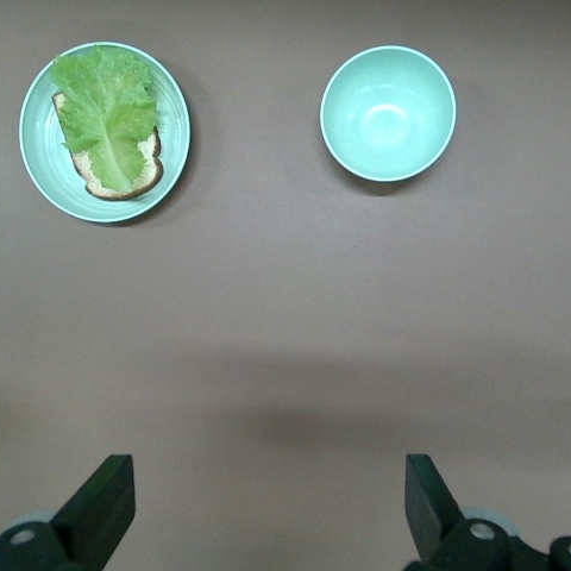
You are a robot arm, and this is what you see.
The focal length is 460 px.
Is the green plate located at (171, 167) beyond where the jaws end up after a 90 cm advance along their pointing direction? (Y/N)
N.
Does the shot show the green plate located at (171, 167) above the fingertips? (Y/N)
Y.
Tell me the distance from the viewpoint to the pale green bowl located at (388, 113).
50.2 cm.
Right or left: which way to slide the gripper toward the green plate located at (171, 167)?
Left.
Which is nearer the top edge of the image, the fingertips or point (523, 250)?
Point (523, 250).
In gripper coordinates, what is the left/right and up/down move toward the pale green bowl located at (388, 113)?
10.6 cm right, then 22.5 cm up.
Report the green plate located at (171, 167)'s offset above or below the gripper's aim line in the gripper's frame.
17.1 cm up.
